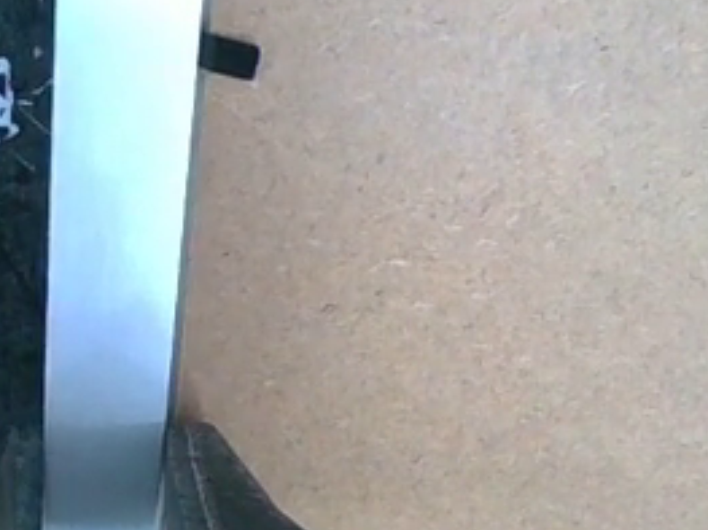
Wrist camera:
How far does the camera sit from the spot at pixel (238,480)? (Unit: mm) ~119 millimeters
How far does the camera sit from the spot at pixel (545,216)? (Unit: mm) ~155 millimeters
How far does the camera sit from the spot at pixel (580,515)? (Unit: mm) ~180 millimeters
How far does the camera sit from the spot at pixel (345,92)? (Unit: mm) ~142 millimeters
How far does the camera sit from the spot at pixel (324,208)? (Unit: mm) ~149 millimeters
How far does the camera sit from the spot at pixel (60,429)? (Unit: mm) ~146 millimeters
